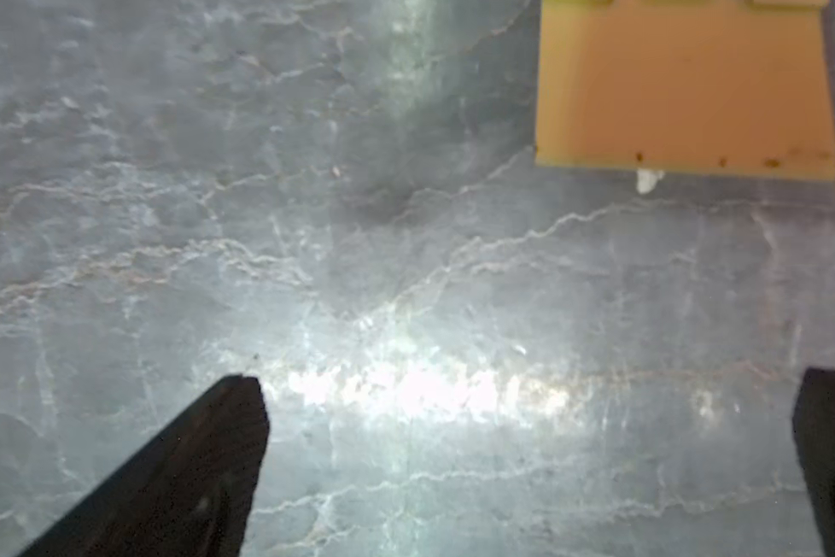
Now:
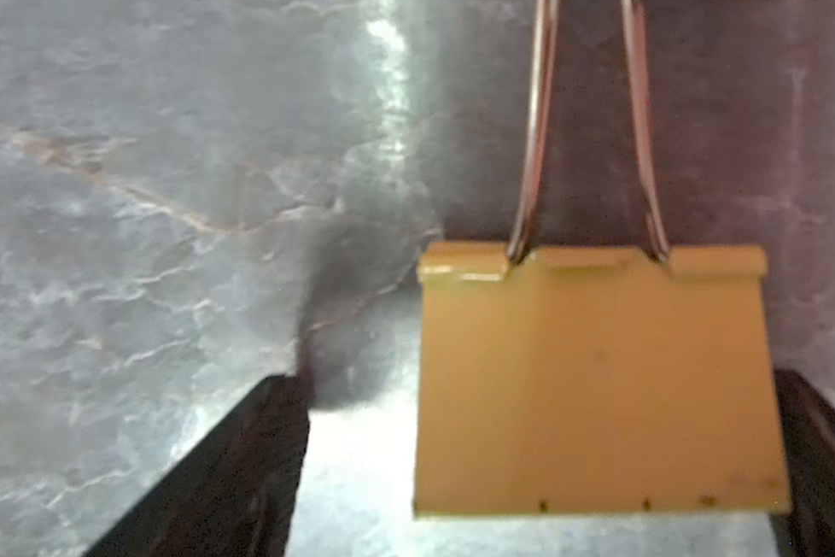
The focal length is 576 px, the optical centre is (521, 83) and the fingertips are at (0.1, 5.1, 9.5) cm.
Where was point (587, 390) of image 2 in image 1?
[677, 82]
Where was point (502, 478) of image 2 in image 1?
[607, 137]
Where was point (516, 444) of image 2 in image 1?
[617, 115]
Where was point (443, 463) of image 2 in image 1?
[558, 125]
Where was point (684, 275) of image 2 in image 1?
[759, 2]
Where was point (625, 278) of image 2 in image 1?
[710, 3]
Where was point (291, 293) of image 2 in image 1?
[419, 27]
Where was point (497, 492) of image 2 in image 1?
[603, 146]
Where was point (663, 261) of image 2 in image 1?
out of view
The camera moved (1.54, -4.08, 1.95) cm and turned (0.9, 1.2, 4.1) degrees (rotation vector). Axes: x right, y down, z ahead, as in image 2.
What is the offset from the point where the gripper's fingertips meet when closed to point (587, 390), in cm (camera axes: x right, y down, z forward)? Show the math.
Same point in image 1: (677, 82)
Lens distortion: small
Corrected for the turn = (677, 82) rotated by (-0.9, -1.2, -4.1) degrees = (664, 80)
Shift in y = 80 - 390 = -310 px
Pixels from centre = 80 - 83 = -3 px
Depth = (focal length * move down - pixels from centre * move ahead) / shift = (576 * (-4.08) - (-3) * 1.95) / (-310) = (-2350.08 - (-5.85)) / (-310) = -2344.23 / (-310) = 7.6 cm
Right of the camera ≈ 0.9 cm
Down from the camera ≈ 3.8 cm
From the fingertips = (right, down, depth) - fingertips = (0.9, 3.8, 7.6) - (0.1, 5.1, 9.5) = (0.8, -1.3, -1.9) cm
Between the fingers? no
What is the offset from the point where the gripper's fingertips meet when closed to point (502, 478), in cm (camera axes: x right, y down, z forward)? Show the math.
Same point in image 1: (607, 137)
Lens distortion: small
Corrected for the turn = (607, 137) rotated by (-0.9, -1.2, -4.1) degrees = (599, 140)
Shift in y = 140 - 478 = -338 px
Pixels from centre = 140 - 83 = 57 px
Depth = (focal length * move down - pixels from centre * move ahead) / shift = (576 * (-4.08) - 57 * 1.95) / (-338) = (-2350.08 - 111.15) / (-338) = -2461.23 / (-338) = 7.3 cm
Right of the camera ≈ -0.2 cm
Down from the camera ≈ 4.7 cm
From the fingertips = (right, down, depth) - fingertips = (-0.2, 4.7, 7.3) - (0.1, 5.1, 9.5) = (-0.3, -0.4, -2.2) cm
Between the fingers? maybe
